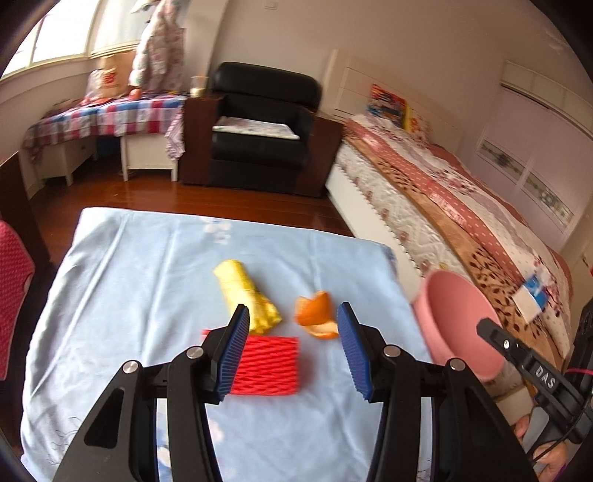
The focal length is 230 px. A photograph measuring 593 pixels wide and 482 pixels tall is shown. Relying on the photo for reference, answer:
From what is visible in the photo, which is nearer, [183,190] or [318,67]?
[183,190]

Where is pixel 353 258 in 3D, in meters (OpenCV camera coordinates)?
(0.092, 0.010, 0.357)

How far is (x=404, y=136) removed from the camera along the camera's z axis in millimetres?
1310

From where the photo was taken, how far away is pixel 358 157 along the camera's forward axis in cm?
111.8

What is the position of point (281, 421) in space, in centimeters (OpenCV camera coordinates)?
(-1.3, 15.8, 17.1)

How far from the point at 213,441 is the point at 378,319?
0.250 metres

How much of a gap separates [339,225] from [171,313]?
49.04 inches

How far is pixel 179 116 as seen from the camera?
0.940 m

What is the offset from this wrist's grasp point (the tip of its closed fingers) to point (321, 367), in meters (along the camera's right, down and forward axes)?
(0.028, 0.090, 0.093)

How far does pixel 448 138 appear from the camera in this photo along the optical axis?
191.3 centimetres

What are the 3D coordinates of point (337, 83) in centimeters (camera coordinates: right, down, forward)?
(34.1, -135.4, 145.4)

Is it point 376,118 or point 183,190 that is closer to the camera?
point 183,190

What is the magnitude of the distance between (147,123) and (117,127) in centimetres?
20.3

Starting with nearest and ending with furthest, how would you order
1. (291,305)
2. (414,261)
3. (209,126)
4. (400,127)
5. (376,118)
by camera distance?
(291,305)
(414,261)
(209,126)
(376,118)
(400,127)

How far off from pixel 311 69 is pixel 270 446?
210.9 cm

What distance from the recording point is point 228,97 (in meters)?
1.286

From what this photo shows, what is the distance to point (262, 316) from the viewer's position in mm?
230

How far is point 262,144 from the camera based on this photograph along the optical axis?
115.6cm

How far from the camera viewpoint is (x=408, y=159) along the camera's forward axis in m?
0.918

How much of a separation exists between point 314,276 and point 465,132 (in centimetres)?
302.7

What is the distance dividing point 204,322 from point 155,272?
0.094m

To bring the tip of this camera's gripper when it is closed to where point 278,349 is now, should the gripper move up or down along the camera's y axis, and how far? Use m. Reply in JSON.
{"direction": "down", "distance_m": 0.059}

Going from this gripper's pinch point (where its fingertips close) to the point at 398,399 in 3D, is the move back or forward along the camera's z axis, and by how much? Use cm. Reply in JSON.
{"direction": "back", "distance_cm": 7.8}

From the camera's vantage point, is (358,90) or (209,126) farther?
(358,90)

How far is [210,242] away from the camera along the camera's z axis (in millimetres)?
304

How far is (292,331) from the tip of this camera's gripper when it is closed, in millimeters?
131

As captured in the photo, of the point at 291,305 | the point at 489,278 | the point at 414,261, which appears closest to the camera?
the point at 291,305
